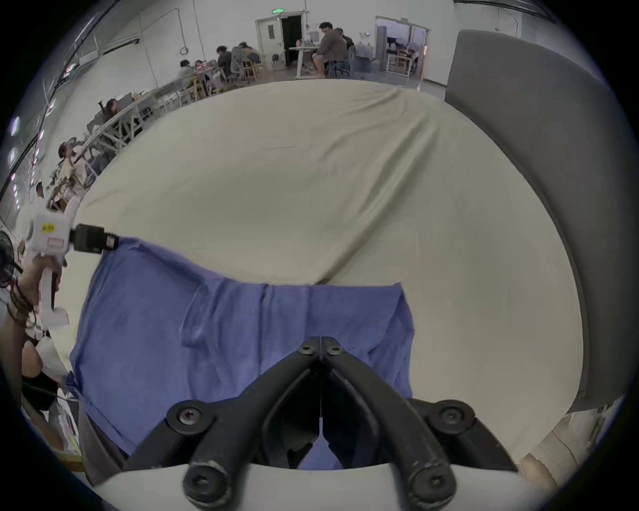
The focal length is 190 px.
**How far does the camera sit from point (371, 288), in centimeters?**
19

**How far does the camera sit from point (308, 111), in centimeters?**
43

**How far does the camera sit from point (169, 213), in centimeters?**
26

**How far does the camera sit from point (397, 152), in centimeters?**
31

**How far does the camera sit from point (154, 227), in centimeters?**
25

